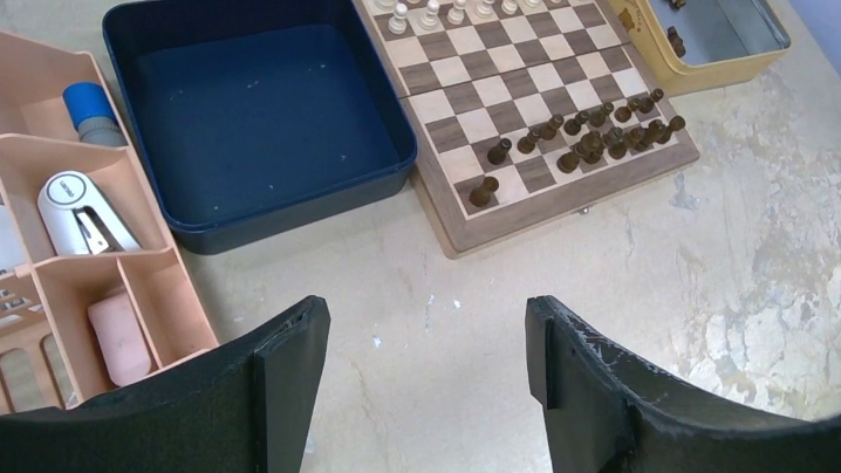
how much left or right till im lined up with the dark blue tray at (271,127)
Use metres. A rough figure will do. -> left 0.15
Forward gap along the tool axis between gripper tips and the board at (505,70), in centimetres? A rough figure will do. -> 35
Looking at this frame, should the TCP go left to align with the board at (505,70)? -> No.
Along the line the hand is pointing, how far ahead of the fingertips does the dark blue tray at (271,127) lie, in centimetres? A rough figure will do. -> 26
